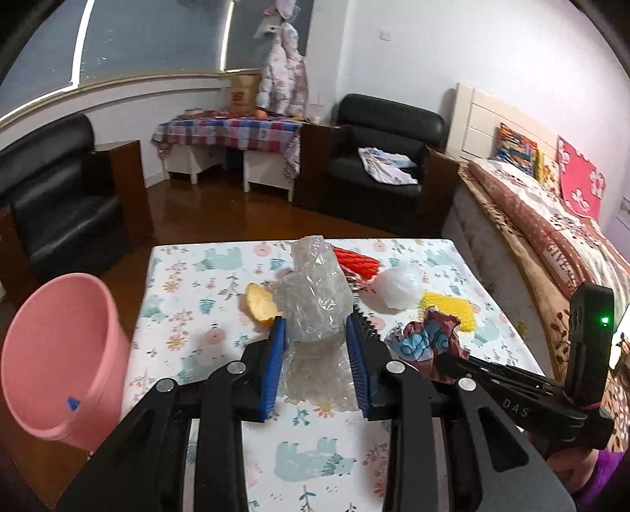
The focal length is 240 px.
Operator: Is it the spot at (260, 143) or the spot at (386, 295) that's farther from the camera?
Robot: The farther one is the spot at (260, 143).
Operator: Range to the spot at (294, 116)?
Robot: Somewhere near 164 cm.
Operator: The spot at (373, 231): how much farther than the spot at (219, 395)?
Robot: Just about 133 cm.
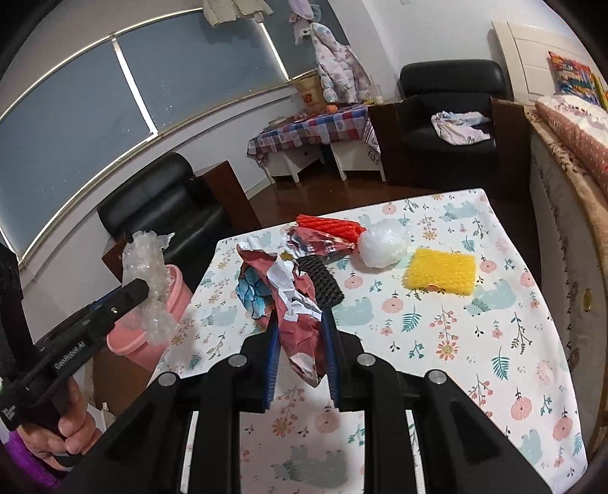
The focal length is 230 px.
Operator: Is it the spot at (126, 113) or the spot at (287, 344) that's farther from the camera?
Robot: The farther one is the spot at (126, 113).
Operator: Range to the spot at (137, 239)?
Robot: Somewhere near 17 cm.
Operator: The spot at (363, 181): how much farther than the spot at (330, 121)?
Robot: Just about 24 cm.
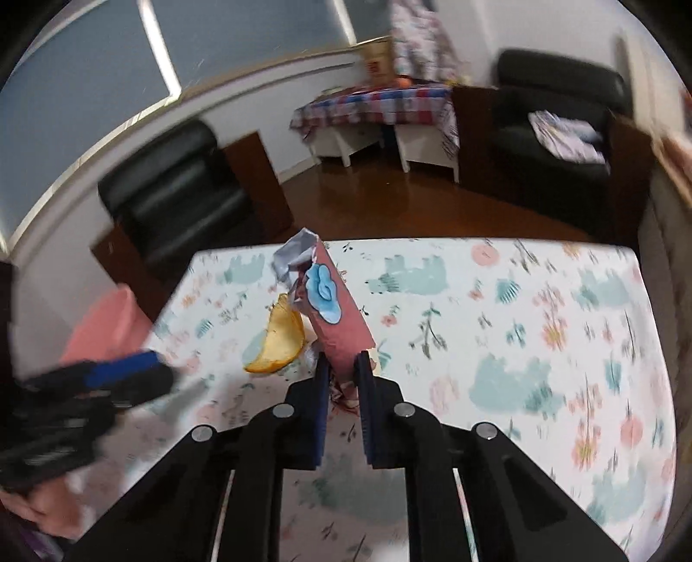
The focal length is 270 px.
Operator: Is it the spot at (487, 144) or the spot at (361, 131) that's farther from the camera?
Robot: The farther one is the spot at (361, 131).
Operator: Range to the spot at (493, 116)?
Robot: Somewhere near 80 cm.
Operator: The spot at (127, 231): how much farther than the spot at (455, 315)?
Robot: Just about 66 cm.
